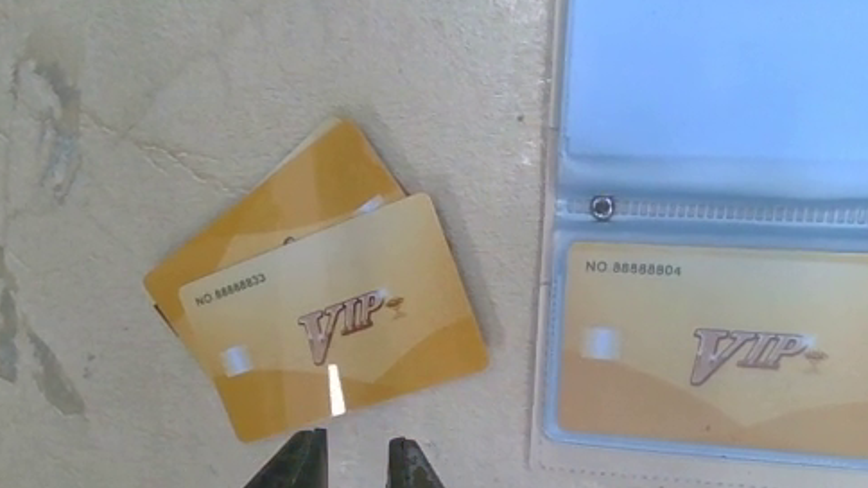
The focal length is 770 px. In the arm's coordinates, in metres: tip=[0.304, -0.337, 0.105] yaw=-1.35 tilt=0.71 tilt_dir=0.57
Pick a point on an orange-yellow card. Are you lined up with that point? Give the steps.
Orange-yellow card: pixel (330, 183)
Where the gripper would land if it went straight down: (445, 361)
Error right in the image ≈ -0.035 m
Error up in the image ≈ 0.050 m
Image right, in the arm's axes = (cos(yaw), sin(yaw)) = (cos(-1.35), sin(-1.35)) = (0.219, -0.976)
Image up, in the arm's axes = (-sin(yaw), cos(yaw)) = (0.976, 0.219)
Move = error right · image right + error up · image up = -0.035 · (0.219, -0.976) + 0.050 · (0.976, 0.219) = (0.041, 0.045) m
Target = tip + move = (0.304, -0.337) + (0.041, 0.045) = (0.345, -0.292) m
Length of the move = √(0.041² + 0.045²) = 0.061 m
Lined up (within 0.02 m)? 0.061 ≥ 0.02, so no
